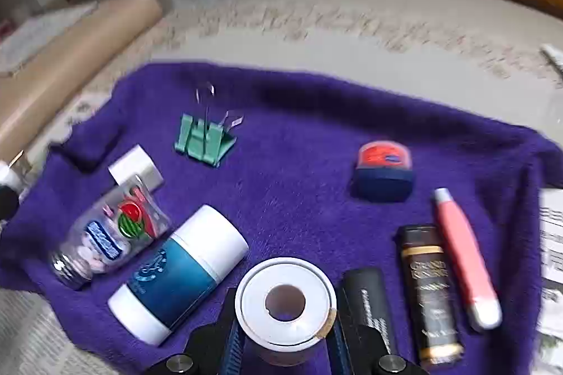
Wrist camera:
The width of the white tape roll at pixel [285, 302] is 0.029m.
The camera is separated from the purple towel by 0.220m.
